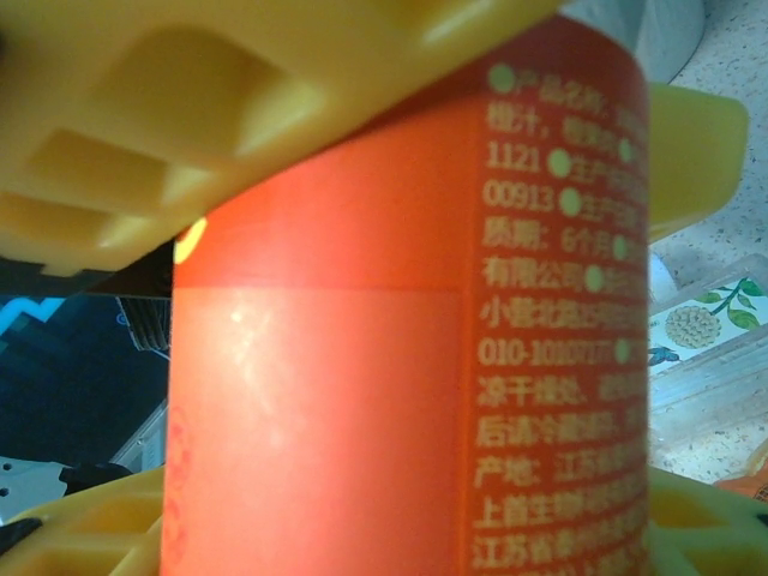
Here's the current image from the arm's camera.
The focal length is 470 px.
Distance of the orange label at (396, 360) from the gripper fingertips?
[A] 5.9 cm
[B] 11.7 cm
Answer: [A] 5.9 cm
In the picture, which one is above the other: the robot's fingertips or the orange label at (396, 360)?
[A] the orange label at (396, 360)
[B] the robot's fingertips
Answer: [A] the orange label at (396, 360)
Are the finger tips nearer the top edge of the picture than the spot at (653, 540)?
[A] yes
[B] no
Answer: [A] yes
